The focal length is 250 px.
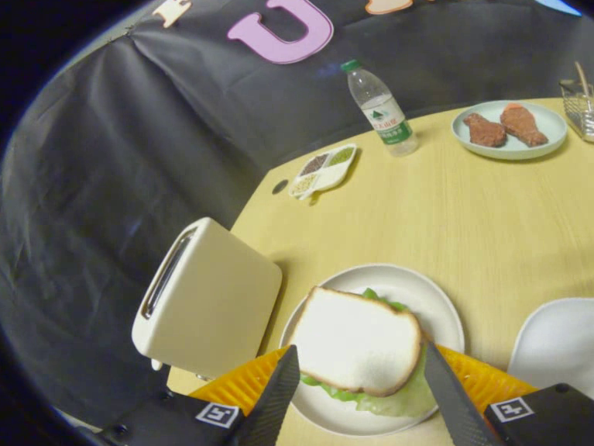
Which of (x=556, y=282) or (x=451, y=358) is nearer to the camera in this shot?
(x=451, y=358)

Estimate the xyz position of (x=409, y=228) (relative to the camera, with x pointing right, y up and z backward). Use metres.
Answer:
(0.142, -0.006, -0.302)

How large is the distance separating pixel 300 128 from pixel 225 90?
1.001 feet

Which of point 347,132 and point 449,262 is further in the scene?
point 347,132

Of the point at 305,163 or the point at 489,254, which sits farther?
the point at 305,163

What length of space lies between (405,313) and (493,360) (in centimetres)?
9.8

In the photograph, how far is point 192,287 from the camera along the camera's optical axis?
0.27 meters

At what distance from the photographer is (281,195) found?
0.64 m

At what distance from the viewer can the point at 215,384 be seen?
0.300 ft

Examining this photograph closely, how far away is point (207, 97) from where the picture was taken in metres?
0.74

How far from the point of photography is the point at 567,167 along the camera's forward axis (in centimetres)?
18.8

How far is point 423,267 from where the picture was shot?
252 millimetres

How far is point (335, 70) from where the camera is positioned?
1.841ft

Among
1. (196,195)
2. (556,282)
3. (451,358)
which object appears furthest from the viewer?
(196,195)

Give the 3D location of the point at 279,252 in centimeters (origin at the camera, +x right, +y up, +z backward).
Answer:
(-3.2, -6.0, -45.8)

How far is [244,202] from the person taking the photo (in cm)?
95.9

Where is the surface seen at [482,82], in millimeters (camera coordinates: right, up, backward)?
(400, 422, -402)

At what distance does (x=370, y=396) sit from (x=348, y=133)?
751 mm

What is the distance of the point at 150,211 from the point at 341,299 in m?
0.77

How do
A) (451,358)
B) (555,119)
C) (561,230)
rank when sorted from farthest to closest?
(555,119), (561,230), (451,358)

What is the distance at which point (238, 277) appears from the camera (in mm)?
322

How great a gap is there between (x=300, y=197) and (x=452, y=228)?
0.33 metres

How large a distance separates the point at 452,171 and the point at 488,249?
0.17 meters
